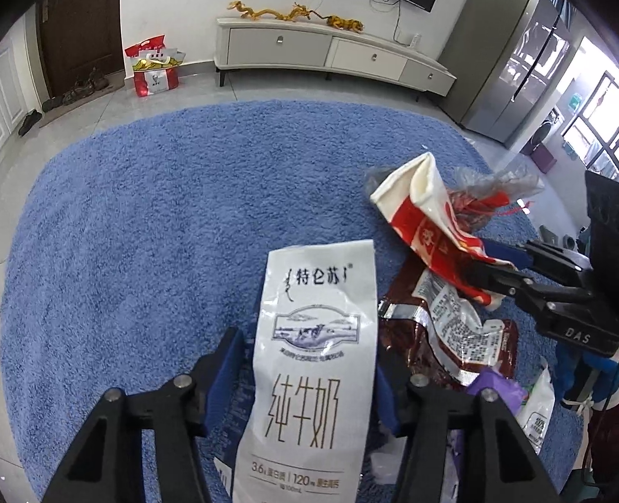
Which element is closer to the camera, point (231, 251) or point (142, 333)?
point (142, 333)

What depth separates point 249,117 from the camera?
0.672 ft

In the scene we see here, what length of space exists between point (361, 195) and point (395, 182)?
0.045 meters

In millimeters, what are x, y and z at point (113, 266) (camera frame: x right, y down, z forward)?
(-116, 7, 116)

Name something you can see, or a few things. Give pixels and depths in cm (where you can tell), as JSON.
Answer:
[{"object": "blue carpet", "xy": [141, 236], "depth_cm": 13.0}, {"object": "white milk carton", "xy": [313, 359], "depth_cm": 9.6}, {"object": "red takeaway bag", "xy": [154, 73]}, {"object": "dark red snack wrapper", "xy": [447, 339], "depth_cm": 12.8}, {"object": "low white cabinet", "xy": [326, 52], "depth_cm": 115.5}]

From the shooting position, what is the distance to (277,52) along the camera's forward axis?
42.18 inches

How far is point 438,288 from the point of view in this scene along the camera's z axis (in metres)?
0.141

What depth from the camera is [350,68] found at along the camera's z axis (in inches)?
51.17

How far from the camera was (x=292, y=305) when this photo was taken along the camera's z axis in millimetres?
113

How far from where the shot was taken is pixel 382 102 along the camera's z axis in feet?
4.745

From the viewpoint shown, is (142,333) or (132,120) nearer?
(142,333)

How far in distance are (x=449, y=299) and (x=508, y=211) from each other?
21.0 cm

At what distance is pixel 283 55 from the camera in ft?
3.623

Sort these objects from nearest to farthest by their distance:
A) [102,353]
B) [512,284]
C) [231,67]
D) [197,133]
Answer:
[102,353], [512,284], [197,133], [231,67]

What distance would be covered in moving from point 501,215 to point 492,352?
190mm

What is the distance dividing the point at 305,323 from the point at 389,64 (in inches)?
73.97

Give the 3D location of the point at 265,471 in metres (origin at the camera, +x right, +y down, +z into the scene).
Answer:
(-0.017, 0.088, 0.071)

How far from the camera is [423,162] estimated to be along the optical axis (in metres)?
0.140
